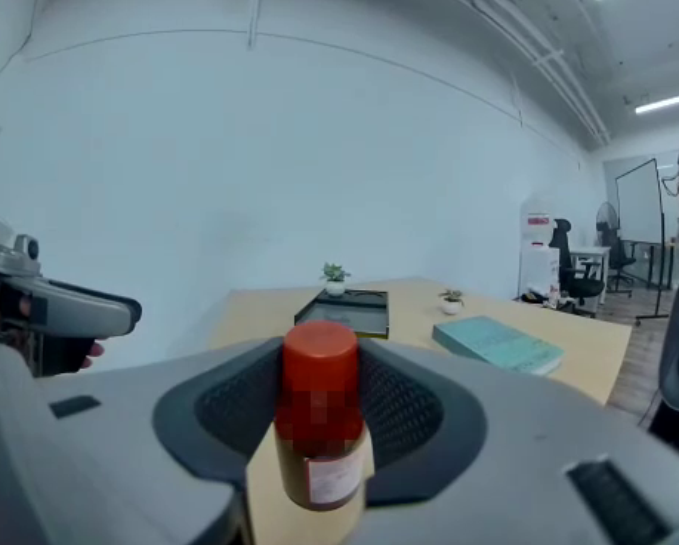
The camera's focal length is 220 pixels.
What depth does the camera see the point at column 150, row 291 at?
33.5 inches.
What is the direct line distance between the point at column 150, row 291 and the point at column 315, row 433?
45.0 inches.
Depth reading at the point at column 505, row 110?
62.0 inches.
